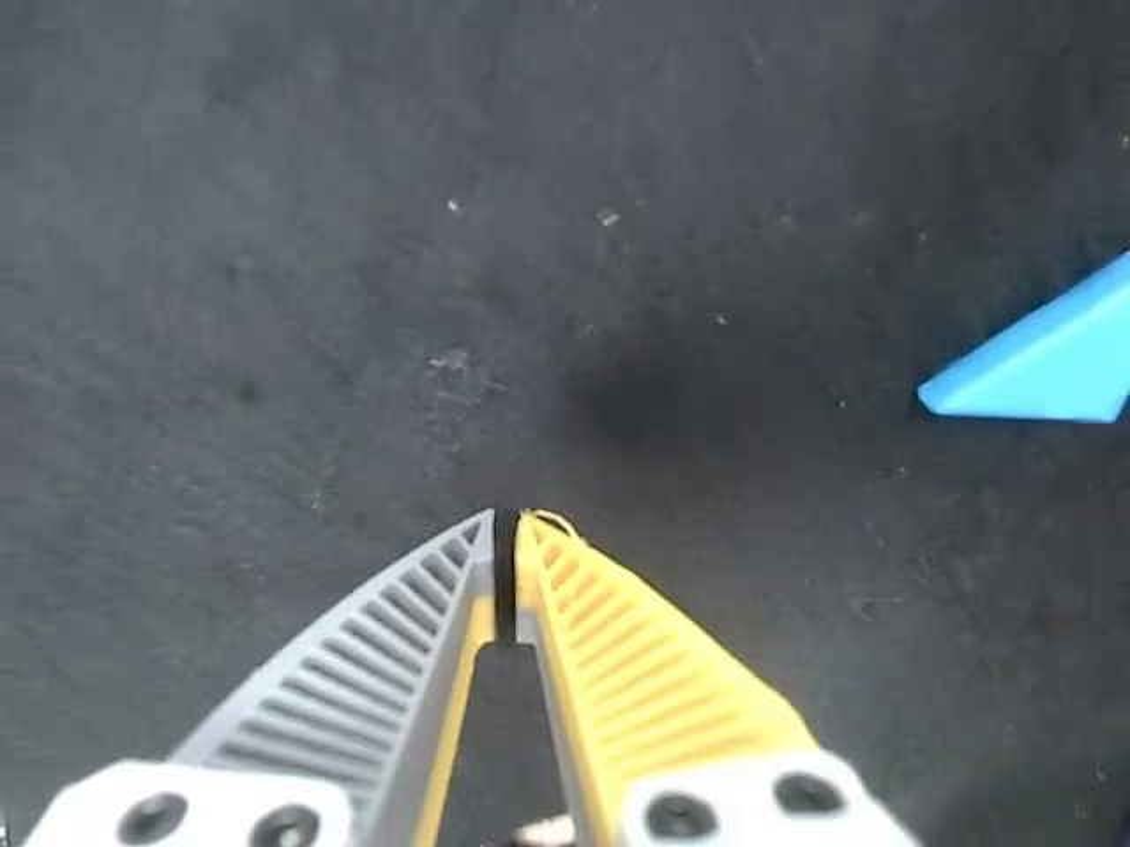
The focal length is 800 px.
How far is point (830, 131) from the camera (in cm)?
12.4
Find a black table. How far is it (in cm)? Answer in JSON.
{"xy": [355, 212], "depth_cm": 12.8}
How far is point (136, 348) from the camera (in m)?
0.14
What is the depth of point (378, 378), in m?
0.14
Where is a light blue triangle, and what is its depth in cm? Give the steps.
Pixel: (1042, 353)
Endpoints: (1020, 320), (1084, 420)
Span in pixels = sqrt((1084 - 1020)^2 + (420 - 320)^2) = 119 px
Actual span: about 2.2 cm
Distance from the camera = focal length * actual span / span in pixels = 800 * 2.2 / 119 = 14.8 cm
